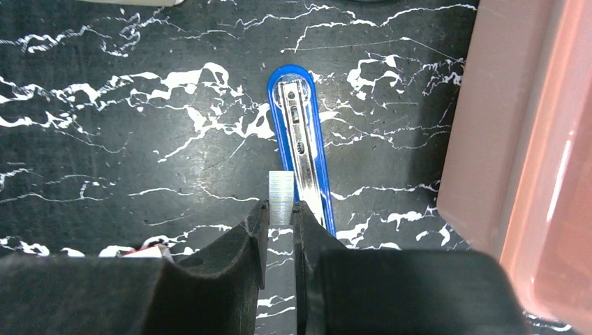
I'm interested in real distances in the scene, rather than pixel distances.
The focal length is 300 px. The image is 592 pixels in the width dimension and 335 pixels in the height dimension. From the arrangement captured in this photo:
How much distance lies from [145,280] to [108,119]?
0.25 metres

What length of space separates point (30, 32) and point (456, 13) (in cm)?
32.2

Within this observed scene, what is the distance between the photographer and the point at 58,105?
235 millimetres

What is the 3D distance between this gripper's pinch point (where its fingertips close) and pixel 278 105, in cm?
10.4

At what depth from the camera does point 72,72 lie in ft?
0.76

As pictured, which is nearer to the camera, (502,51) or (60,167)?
(502,51)

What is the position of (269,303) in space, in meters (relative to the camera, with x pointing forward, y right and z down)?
(0.269, -0.024, 0.118)

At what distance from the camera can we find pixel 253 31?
0.747 feet

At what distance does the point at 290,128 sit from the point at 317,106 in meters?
0.03

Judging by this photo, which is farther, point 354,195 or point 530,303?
point 354,195

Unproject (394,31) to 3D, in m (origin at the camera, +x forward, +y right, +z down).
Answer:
(0.229, 0.074, -0.106)

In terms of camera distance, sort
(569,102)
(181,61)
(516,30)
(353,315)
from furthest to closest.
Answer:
(181,61) > (516,30) > (569,102) > (353,315)

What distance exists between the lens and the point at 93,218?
252 millimetres

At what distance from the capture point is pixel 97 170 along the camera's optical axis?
0.24m

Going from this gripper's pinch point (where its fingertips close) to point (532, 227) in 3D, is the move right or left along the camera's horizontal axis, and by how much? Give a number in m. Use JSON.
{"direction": "right", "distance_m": 0.115}

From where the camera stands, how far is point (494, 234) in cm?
15.9

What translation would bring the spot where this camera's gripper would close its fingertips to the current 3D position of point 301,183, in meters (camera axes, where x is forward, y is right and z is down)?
(0.073, 0.011, -0.008)

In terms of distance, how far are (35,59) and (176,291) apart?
28.1 centimetres

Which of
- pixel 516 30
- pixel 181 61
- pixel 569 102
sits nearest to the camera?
pixel 569 102

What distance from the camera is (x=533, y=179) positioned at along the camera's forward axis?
0.14m

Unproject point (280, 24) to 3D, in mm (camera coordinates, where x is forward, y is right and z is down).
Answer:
(227, -12, -110)

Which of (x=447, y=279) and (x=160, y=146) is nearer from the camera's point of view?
(x=447, y=279)

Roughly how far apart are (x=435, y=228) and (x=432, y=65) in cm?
13.5

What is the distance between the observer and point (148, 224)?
10.00 inches

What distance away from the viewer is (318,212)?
22.8 centimetres

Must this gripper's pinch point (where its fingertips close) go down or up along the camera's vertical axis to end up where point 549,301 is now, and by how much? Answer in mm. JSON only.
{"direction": "down", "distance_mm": 40}

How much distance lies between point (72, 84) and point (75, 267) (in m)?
0.26
